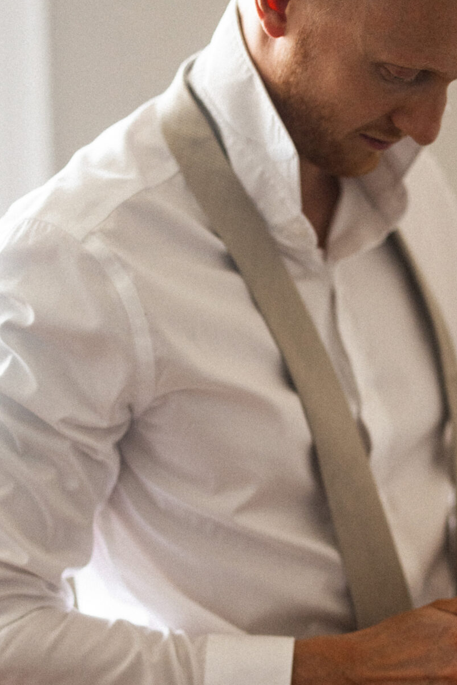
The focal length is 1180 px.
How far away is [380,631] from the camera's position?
927 mm

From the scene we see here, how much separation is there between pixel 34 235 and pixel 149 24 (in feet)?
2.36

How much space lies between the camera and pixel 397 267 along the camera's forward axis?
3.94 feet

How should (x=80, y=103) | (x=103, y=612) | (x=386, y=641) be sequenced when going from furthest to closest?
(x=80, y=103) > (x=103, y=612) > (x=386, y=641)

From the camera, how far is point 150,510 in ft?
3.41

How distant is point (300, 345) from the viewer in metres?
1.02

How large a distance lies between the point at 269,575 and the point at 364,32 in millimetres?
465

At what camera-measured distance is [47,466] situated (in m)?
0.95

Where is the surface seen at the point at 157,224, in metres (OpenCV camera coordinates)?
(-0.06, -0.10, 1.02)

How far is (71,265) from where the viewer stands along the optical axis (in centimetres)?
97

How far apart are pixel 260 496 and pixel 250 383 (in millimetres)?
100

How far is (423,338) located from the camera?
1.18 m

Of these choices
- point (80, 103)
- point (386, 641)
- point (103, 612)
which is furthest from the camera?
point (80, 103)

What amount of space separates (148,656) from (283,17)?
1.78ft

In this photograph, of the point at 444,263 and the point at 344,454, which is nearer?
the point at 344,454

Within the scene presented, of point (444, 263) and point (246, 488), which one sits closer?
point (246, 488)

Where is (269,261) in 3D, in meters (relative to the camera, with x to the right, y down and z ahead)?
(0.04, -0.07, 1.03)

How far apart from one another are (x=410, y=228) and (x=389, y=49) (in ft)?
1.07

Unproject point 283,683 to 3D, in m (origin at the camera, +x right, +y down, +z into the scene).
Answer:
(0.04, 0.27, 0.93)

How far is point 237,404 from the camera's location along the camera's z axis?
1014 mm

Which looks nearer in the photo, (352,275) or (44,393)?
(44,393)

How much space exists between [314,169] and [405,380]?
0.74 ft

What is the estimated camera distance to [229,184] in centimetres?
104
